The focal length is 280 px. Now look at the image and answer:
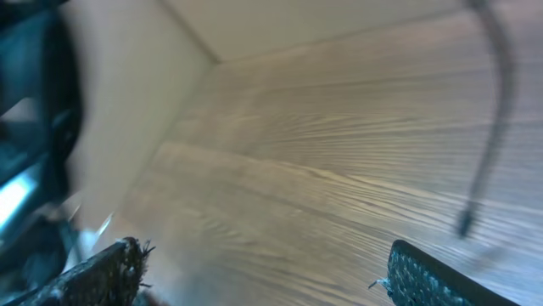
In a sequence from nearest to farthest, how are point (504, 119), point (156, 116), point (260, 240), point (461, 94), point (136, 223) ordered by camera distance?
point (504, 119) < point (461, 94) < point (260, 240) < point (136, 223) < point (156, 116)

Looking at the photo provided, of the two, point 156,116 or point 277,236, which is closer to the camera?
point 277,236

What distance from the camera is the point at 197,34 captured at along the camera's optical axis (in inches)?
40.16

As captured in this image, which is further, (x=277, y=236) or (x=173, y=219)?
(x=173, y=219)

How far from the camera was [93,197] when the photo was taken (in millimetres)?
904

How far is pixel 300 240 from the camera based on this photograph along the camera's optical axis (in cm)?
44.4

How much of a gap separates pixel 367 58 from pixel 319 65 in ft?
0.420

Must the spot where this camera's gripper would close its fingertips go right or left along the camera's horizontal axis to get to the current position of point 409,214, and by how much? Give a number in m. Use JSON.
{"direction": "right", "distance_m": 0.188}

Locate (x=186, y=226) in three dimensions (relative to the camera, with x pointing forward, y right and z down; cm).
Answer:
(65.0, -19.6, 17.8)

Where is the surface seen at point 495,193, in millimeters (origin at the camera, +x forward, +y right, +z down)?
(321, 267, 49)

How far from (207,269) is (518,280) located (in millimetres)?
462

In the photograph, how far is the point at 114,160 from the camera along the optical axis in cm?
93.8

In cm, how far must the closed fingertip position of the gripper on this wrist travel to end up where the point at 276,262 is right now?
38.4

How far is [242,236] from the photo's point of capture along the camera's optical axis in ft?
1.724

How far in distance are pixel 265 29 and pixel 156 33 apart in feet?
1.398

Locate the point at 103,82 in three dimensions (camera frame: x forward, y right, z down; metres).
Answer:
(0.889, -0.540, -0.222)

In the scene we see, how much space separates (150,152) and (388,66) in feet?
2.751

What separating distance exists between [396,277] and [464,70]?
0.467m

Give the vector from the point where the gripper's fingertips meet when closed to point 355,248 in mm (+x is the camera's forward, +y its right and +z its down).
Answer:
(291, 121, 102)

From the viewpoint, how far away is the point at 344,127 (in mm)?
520

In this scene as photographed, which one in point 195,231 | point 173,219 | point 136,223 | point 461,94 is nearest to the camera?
point 461,94

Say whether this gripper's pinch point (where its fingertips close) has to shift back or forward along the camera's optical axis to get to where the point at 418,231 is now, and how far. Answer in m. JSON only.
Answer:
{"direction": "forward", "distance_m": 0.254}

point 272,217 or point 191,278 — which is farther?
point 191,278

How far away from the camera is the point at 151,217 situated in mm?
768

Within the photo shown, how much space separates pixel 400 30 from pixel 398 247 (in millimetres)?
608

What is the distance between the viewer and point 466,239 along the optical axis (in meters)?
0.314

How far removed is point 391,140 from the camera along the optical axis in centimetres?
44.3
